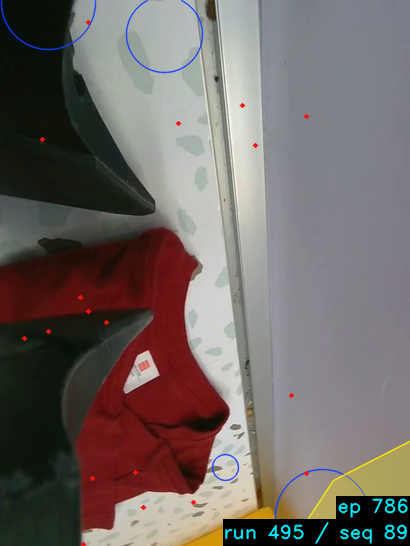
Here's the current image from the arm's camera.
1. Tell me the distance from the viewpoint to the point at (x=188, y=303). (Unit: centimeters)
around 20.7 cm
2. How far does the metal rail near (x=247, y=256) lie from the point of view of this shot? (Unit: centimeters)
around 21.7 cm
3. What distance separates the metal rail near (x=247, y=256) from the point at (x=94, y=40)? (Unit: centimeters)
around 13.9 cm
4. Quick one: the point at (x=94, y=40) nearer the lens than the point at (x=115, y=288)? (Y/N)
Y
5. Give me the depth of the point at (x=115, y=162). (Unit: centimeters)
around 9.7 cm
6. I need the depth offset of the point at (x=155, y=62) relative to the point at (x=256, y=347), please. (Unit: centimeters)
around -14.1 cm
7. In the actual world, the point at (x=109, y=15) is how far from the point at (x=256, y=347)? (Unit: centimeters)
around 23.0 cm
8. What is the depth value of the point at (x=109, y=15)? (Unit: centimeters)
around 12.0 cm
